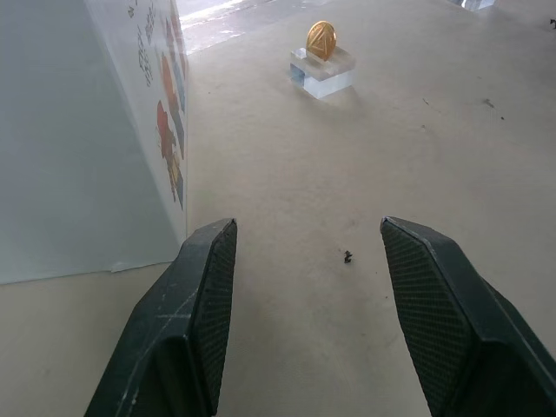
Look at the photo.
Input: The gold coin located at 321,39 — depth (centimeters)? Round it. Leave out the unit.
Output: 21
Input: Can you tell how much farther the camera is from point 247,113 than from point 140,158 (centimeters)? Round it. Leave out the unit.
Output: 11
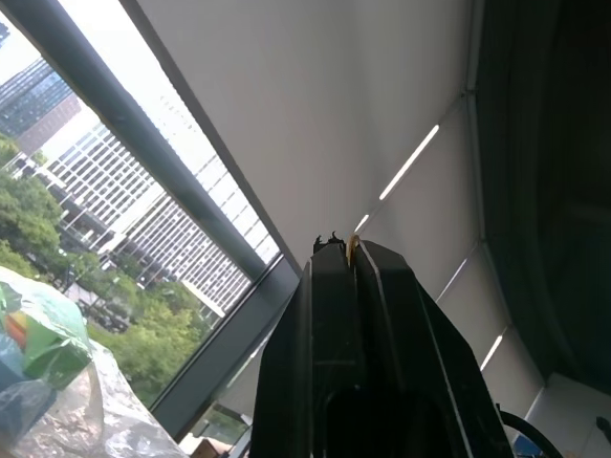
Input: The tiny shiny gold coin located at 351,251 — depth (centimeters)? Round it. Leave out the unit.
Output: 9
